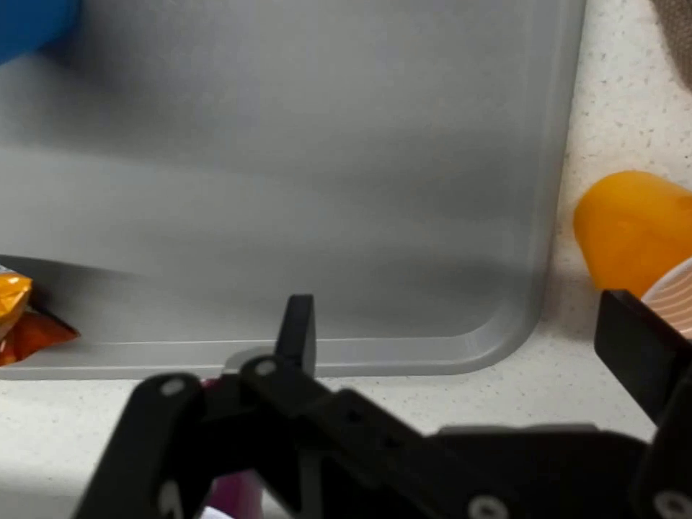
Q1. Report the depth value at the orange cup located at column 649, row 230.
A1. 0.232 m

Q2. Is point column 13, row 398 set back farther from the camera than point column 535, row 73? (Y/N)
A2. Y

Q3. Estimate the real-world distance between the purple cup located at column 236, row 495 and the orange cup located at column 649, row 230.
A3. 0.255 m

Q4. Based on this photo, what's the distance between point column 13, row 398 and point column 455, row 331?
A4. 0.325 m

Q5. If you measured from the camera, would point column 648, row 260 or the purple cup located at column 236, row 495 be closer?
A5. point column 648, row 260

Q6. Ranking point column 398, row 65 and point column 455, row 331 by distance from the camera, which comes out farther?
A6. point column 455, row 331

Q7. What depth would a depth sensor at the camera report for point column 241, row 359?
A7. 0.355 m

